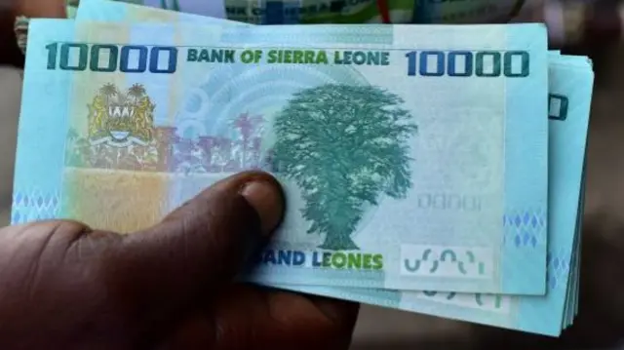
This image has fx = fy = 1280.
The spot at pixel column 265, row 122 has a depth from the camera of 14.4 inches.
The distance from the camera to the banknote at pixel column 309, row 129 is 14.3 inches.
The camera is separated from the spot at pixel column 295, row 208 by 14.2 inches.
